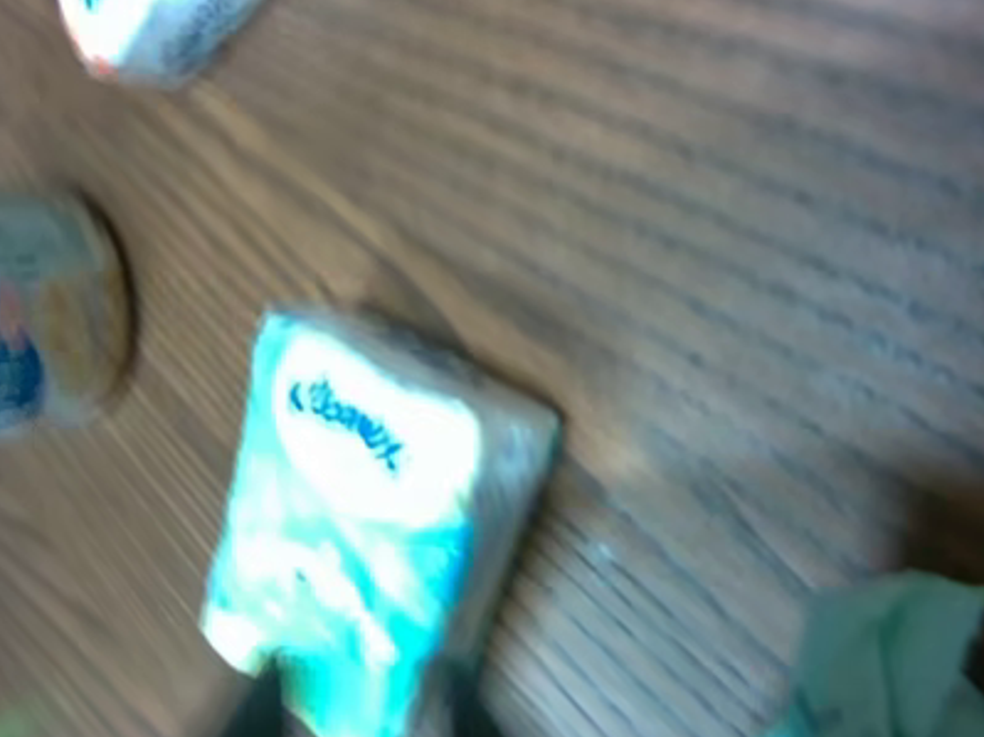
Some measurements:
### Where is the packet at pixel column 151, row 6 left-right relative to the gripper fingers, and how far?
4.7 centimeters left

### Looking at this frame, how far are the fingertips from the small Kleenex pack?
4.3 centimeters

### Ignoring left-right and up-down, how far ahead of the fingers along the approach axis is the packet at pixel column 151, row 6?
10.1 centimeters

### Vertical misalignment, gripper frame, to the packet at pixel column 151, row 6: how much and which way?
7.6 centimeters up

